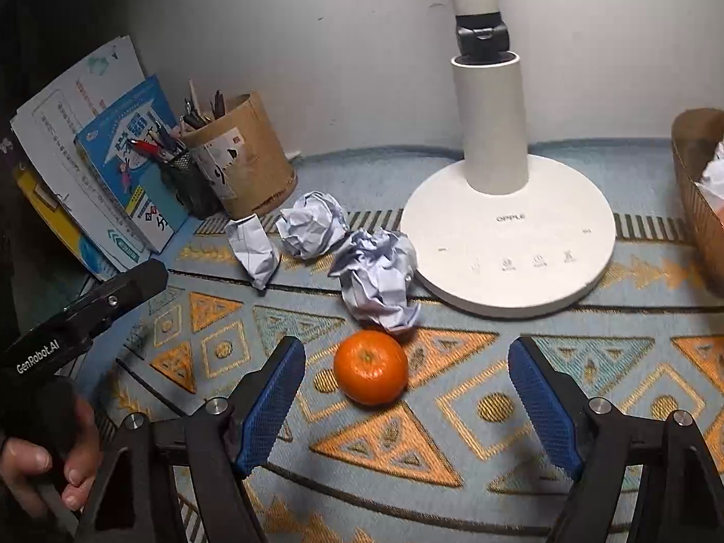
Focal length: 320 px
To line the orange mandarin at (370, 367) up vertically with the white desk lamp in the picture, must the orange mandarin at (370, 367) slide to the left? No
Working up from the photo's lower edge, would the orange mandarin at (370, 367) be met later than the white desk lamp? No
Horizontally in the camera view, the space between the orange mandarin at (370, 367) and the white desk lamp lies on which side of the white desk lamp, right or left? Left
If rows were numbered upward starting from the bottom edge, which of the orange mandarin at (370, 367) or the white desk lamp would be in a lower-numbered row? The orange mandarin
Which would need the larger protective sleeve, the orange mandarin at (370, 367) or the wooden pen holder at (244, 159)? The wooden pen holder
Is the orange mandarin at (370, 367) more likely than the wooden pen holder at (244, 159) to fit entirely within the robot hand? Yes
